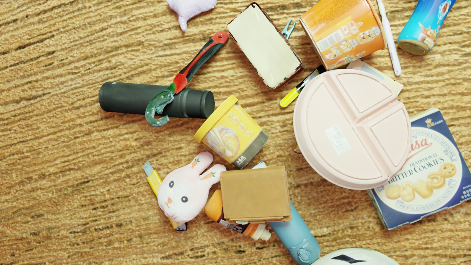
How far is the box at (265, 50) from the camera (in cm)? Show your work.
Edge pixels: (239, 13), (289, 80)
Real size across the view: about 17.0 cm
Size in the image = sqrt((289 - 239)^2 + (80 - 13)^2) = 84 px
Focal length: about 340 px
Depth = focal length * real size / size in the image = 340 * 17.0 / 84 = 68.8 cm
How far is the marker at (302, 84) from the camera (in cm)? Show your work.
Edge pixels: (280, 106), (323, 66)
Real size across the view: about 12.3 cm
Size in the image = sqrt((323 - 280)^2 + (106 - 66)^2) = 59 px
Depth = focal length * real size / size in the image = 340 * 12.3 / 59 = 70.9 cm
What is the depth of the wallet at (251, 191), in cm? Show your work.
Edge pixels: (221, 193), (289, 193)
Real size across the view: about 13.0 cm
Size in the image = 289 - 221 = 68 px
Depth = focal length * real size / size in the image = 340 * 13.0 / 68 = 65.0 cm
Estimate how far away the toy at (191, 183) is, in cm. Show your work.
Edge pixels: (210, 153), (167, 216)
Real size across the view: about 16.3 cm
Size in the image = sqrt((210 - 167)^2 + (216 - 153)^2) = 76 px
Depth = focal length * real size / size in the image = 340 * 16.3 / 76 = 72.9 cm
